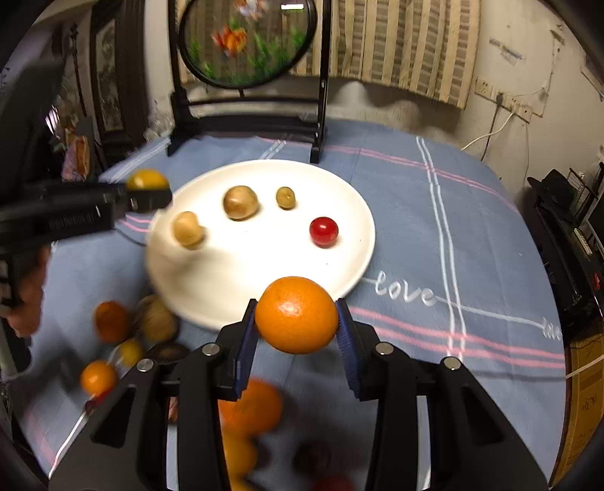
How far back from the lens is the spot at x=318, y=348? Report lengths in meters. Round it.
Approximately 0.10 meters
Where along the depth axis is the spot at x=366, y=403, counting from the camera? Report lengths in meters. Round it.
Approximately 0.15 meters
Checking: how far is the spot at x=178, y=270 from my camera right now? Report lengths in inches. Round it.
Approximately 9 inches
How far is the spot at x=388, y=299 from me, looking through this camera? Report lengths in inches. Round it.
Approximately 8 inches
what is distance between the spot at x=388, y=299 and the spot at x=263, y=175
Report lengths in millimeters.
Approximately 239 millimeters
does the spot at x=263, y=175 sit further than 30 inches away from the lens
No
